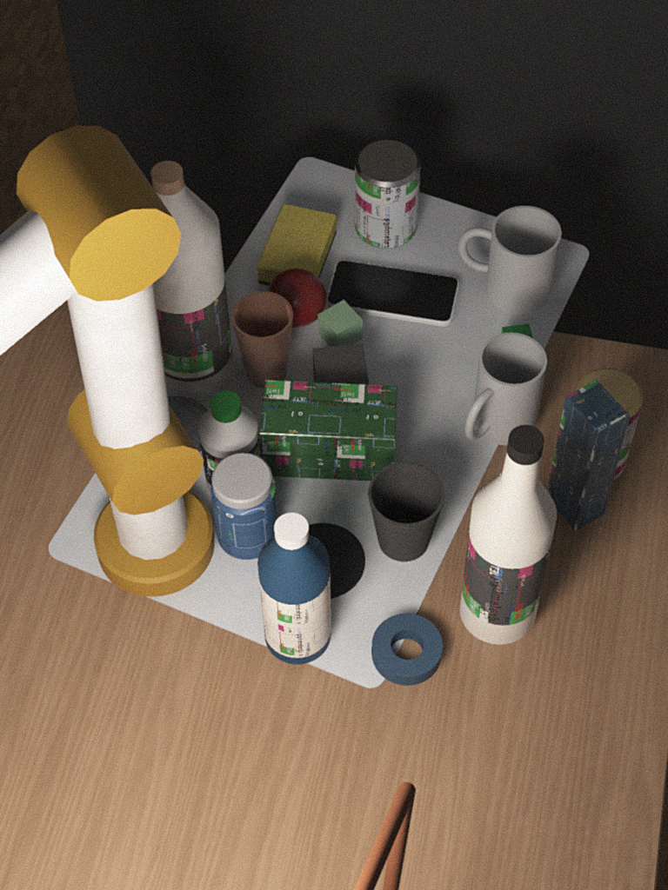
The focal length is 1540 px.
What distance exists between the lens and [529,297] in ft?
5.645

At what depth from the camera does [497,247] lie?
5.510 ft

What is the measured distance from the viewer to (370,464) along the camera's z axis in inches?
62.66

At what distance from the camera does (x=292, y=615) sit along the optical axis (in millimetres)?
1416

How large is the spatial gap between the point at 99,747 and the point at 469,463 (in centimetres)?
48.5

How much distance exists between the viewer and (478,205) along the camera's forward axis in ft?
6.775

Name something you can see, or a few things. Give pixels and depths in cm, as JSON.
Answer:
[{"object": "cup", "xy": [263, 323], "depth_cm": 167.1}, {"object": "sponge", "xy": [297, 242], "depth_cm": 176.6}]

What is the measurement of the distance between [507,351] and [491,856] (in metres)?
0.523

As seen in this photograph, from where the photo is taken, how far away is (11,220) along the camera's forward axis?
8.840ft

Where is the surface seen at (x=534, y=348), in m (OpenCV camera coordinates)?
(0.208, -0.100, 1.594)

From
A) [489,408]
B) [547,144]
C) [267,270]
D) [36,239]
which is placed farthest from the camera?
[547,144]

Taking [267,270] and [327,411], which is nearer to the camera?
[327,411]

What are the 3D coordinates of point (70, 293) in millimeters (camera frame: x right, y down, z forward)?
(-201, -116, 1177)

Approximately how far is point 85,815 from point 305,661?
25.3cm

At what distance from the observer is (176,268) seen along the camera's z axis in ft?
4.894

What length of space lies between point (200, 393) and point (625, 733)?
57.3 cm

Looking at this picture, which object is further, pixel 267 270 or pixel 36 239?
pixel 267 270

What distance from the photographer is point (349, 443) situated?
5.126ft
